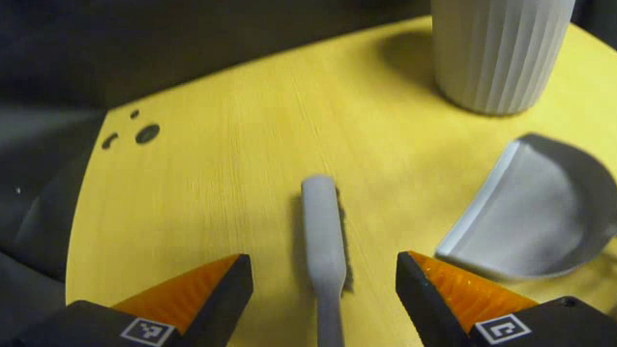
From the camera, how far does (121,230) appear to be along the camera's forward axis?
0.35 m

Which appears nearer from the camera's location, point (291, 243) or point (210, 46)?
point (291, 243)

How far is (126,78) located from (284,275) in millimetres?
435

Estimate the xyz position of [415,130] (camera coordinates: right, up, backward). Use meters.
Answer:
(0.132, 0.058, -0.361)

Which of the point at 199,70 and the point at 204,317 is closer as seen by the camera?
the point at 204,317

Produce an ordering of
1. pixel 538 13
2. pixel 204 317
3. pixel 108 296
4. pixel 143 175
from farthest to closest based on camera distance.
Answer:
pixel 143 175 > pixel 108 296 > pixel 538 13 > pixel 204 317

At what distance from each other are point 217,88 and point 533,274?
53.8cm

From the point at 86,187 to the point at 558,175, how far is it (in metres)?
0.67

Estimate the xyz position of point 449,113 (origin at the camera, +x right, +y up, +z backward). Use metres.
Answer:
(0.183, 0.083, -0.366)

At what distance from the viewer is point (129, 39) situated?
367 mm

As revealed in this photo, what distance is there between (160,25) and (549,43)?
514 millimetres

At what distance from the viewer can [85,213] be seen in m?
0.39

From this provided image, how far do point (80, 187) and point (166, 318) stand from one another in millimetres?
479

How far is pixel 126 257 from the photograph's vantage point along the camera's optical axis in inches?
12.96

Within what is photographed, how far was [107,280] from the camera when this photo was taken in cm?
31.1

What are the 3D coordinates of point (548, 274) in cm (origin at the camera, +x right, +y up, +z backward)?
(22.3, -12.4, -21.6)

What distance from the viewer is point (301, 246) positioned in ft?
1.00

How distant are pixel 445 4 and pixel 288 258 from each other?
13.59 inches

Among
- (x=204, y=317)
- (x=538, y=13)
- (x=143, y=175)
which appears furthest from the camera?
(x=143, y=175)

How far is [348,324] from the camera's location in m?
0.25

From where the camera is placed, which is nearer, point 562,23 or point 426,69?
point 562,23

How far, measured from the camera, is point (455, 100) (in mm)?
364

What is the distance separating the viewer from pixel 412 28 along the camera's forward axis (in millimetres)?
502
